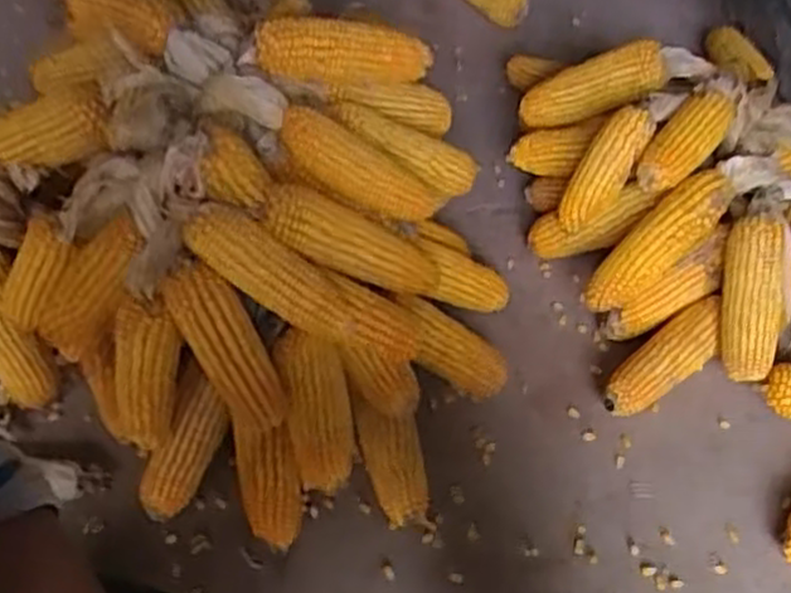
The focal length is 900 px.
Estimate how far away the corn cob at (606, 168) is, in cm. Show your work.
Endpoints: (641, 106), (568, 232)
Real size ≈ 15.9 cm
Size in the image = √((641 - 568)² + (232 - 106)²) = 146 px
Distance = focal length × real size / size in the image = 900 × 15.9 / 146 = 98.0 cm
